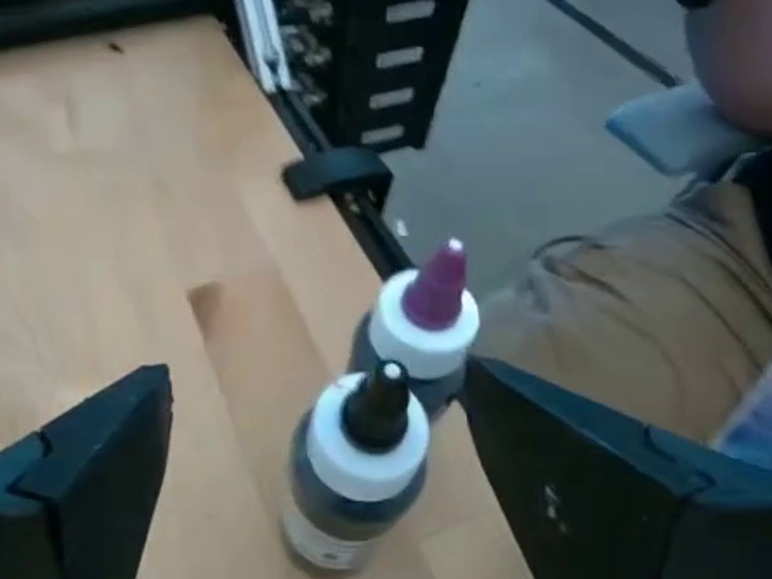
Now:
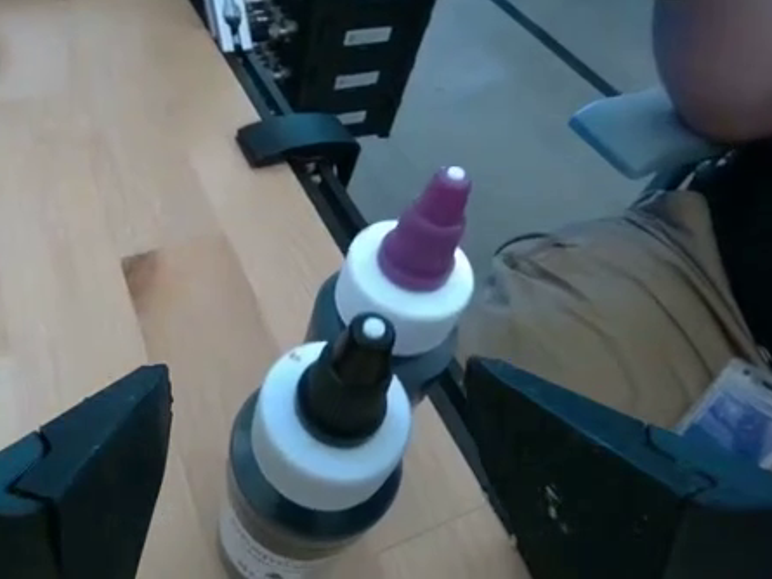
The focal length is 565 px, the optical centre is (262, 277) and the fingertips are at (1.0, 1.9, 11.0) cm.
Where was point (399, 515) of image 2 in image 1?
[435, 508]
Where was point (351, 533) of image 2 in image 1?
[388, 519]
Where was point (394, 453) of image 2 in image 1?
[417, 458]
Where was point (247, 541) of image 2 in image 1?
[307, 527]
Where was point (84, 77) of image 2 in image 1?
[144, 126]
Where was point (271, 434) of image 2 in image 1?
[321, 444]
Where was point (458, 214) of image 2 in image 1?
[461, 273]
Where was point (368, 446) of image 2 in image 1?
[395, 453]
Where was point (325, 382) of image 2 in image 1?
[360, 405]
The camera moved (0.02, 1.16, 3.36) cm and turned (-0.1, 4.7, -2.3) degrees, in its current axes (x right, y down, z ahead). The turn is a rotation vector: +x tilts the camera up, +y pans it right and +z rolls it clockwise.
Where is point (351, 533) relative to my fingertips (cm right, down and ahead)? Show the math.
In image 1: (388, 519)
Lens distortion: small
With the camera's turn undone = (388, 519) rotated by (0.1, -4.7, 2.3) degrees = (330, 518)
Disparity in x = 330 - 351 = -21 px
Pixels from centre = 330 - 262 = 68 px
Depth = (focal length * move right - pixels from centre * move ahead) / disparity = (565 * 0.02 - 68 * 3.36) / (-21) = (11.3 - 228.48) / (-21) = -217.18 / (-21) = 10.3 cm
Right of the camera = (x - centre x) * depth / focal length = (351 - 262) * 10.3 / 565 = 1.6 cm
Down from the camera = (y - centre y) * depth / focal length = (533 - 277) * 10.3 / 565 = 4.7 cm
From the fingertips = (right, down, depth) - fingertips = (1.6, 4.7, 10.3) - (1.0, 1.9, 11.0) = (0.6, 2.8, -0.7) cm
Between the fingers? no
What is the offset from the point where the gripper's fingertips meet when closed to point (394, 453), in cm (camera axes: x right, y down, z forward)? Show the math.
In image 1: (417, 458)
Lens distortion: small
With the camera's turn undone = (417, 458) rotated by (0.1, -4.7, 2.3) degrees = (361, 459)
Disparity in x = 361 - 394 = -33 px
Pixels from centre = 361 - 262 = 99 px
Depth = (focal length * move right - pixels from centre * move ahead) / disparity = (565 * 0.02 - 99 * 3.36) / (-33) = (11.3 - 332.64) / (-33) = -321.34 / (-33) = 9.7 cm
Right of the camera = (x - centre x) * depth / focal length = (394 - 262) * 9.7 / 565 = 2.3 cm
Down from the camera = (y - centre y) * depth / focal length = (453 - 277) * 9.7 / 565 = 3.0 cm
From the fingertips = (right, down, depth) - fingertips = (2.3, 3.0, 9.7) - (1.0, 1.9, 11.0) = (1.3, 1.1, -1.3) cm
Between the fingers? yes
